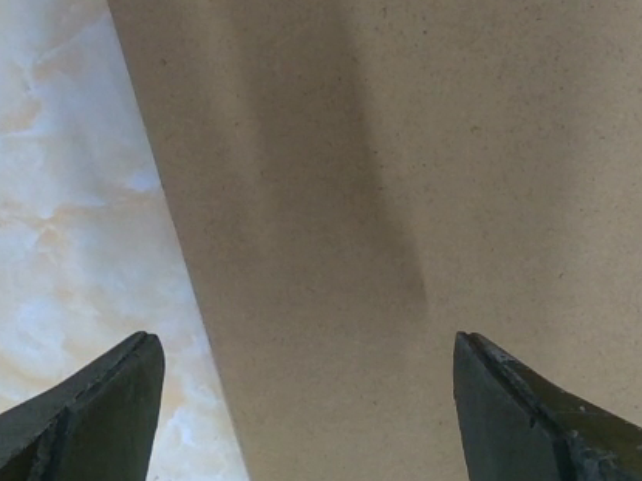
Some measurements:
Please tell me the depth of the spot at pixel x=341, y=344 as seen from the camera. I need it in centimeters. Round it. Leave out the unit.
18

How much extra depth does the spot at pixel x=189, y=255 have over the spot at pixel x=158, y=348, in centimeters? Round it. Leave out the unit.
3

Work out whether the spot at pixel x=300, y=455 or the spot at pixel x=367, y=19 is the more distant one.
spot at pixel x=300, y=455

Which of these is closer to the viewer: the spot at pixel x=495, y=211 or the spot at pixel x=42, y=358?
spot at pixel x=495, y=211

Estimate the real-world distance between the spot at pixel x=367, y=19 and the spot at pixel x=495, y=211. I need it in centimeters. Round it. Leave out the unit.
5

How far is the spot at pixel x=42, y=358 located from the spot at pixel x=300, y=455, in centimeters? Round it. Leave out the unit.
8

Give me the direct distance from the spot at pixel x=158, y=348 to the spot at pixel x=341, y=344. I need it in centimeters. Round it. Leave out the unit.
5

